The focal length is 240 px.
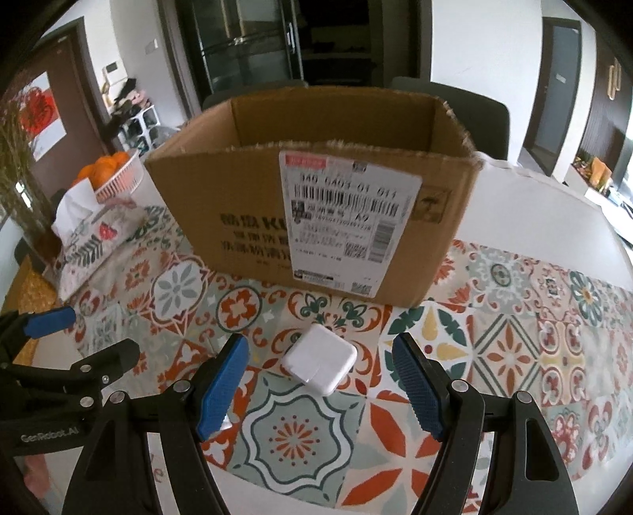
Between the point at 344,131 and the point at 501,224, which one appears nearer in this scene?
the point at 344,131

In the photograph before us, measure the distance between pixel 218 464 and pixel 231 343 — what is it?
14.3 centimetres

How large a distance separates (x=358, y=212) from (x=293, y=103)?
6.86 inches

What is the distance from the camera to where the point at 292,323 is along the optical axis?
0.222 metres

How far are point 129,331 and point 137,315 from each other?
0.023 meters

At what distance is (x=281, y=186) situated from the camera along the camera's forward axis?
0.449 feet

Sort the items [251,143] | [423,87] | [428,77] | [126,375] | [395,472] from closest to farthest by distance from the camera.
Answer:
[395,472], [126,375], [251,143], [423,87], [428,77]

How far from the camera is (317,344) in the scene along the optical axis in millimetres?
178

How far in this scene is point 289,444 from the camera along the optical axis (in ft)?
0.517

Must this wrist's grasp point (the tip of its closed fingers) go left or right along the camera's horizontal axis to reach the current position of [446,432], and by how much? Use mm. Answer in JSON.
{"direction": "right", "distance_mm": 38}

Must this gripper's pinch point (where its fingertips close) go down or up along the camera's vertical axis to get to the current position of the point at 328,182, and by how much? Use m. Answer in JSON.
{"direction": "up", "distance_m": 0.086}

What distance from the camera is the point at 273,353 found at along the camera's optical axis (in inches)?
8.09

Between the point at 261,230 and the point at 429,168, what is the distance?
124 mm

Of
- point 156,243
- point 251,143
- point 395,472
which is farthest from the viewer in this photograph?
point 156,243

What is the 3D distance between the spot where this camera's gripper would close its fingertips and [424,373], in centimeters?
6.2

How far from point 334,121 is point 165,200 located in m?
0.186

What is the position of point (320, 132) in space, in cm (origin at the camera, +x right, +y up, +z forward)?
(0.0, 15.6, 23.9)

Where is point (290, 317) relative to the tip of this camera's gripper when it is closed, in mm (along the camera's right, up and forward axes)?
(-29, -6, 97)

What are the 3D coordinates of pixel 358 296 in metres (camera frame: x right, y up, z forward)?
(0.035, -0.022, 0.221)

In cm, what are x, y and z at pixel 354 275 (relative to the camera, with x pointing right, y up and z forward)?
(2.7, -0.2, 19.3)

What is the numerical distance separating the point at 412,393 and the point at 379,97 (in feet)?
0.803

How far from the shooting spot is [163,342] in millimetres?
217

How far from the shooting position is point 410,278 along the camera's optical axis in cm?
17.7

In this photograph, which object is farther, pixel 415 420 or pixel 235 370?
pixel 415 420

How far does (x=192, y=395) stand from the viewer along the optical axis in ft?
0.229

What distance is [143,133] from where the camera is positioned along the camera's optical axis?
124.7 centimetres

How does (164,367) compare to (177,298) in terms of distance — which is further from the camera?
(177,298)
